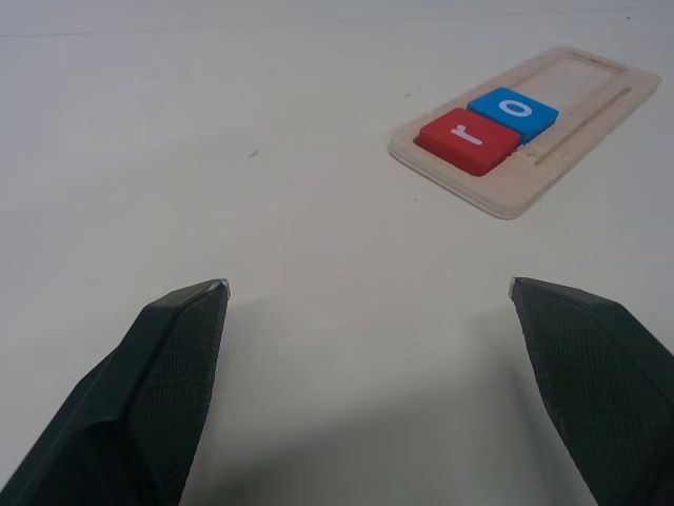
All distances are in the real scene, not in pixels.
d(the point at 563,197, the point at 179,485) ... 0.170 m
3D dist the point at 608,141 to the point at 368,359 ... 0.173 m
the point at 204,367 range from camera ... 0.084 m
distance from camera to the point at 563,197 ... 0.172 m
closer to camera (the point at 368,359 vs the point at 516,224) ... The point at 368,359
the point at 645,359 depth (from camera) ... 0.063 m
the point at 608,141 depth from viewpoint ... 0.201 m
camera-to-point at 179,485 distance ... 0.071 m
